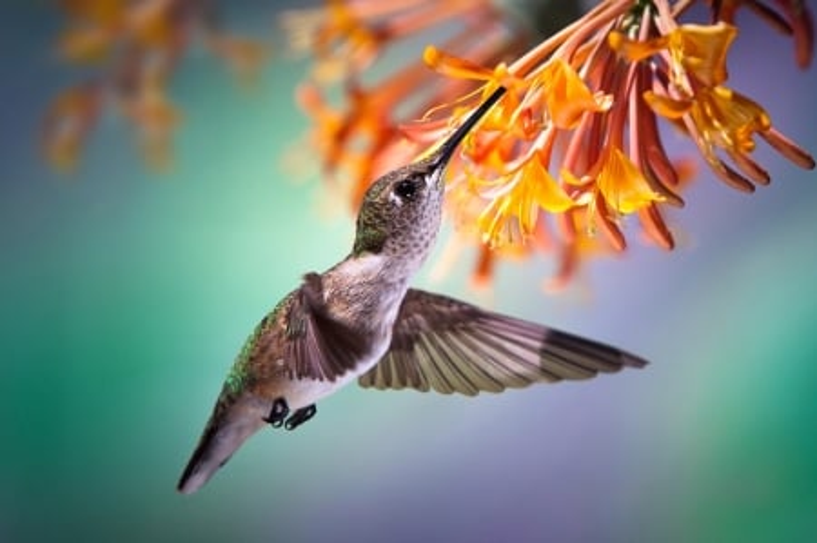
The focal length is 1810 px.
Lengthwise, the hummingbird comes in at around 8.1 centimeters.
